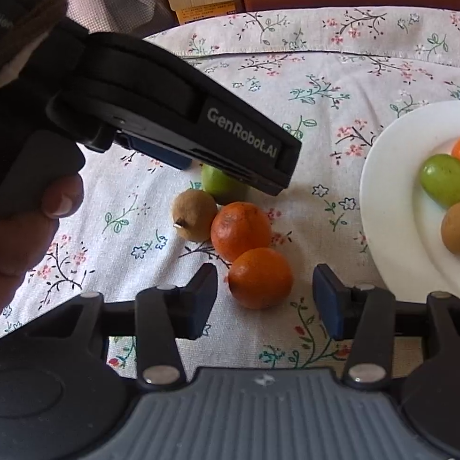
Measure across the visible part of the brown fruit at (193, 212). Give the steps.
True span ~ 2.9 cm
Edge pixels: (185, 239), (200, 190)
Span in the image = sqrt((200 - 185)**2 + (239 - 190)**2) = 51 px
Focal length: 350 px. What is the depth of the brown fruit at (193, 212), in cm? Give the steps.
Depth = focal length * true span / span in the image = 350 * 2.9 / 51 = 19.9 cm
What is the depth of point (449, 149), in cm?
21.2
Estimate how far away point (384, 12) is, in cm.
30.0
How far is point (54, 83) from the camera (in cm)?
8.0
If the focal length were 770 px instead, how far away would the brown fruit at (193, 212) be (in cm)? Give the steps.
Depth = focal length * true span / span in the image = 770 * 2.9 / 51 = 43.8 cm
